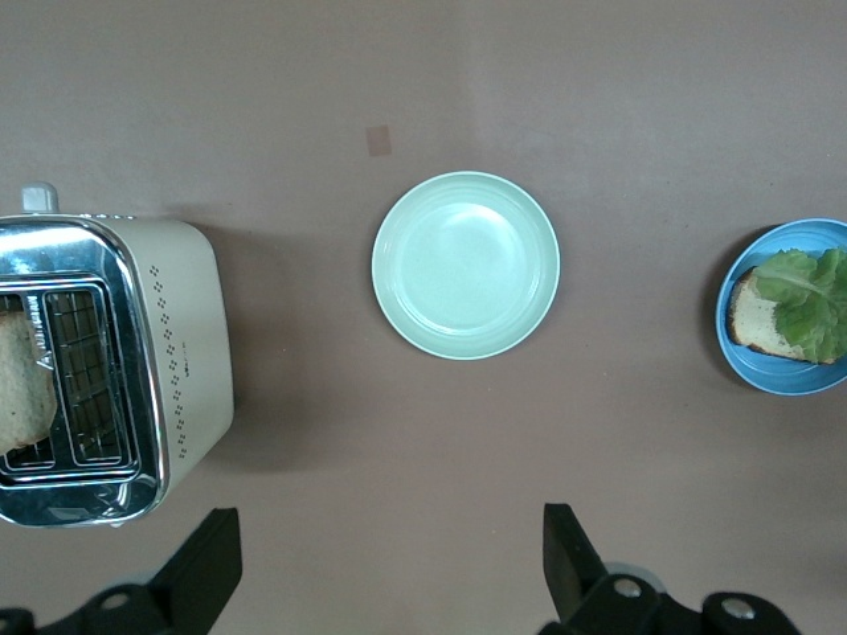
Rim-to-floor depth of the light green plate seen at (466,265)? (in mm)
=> 14 mm
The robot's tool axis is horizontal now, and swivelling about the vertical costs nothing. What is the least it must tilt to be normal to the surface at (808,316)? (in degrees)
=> 67 deg
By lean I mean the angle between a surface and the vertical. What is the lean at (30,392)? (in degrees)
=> 66 deg
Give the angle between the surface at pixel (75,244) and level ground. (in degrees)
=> 6 deg
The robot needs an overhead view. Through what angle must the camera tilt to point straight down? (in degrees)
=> 10 deg
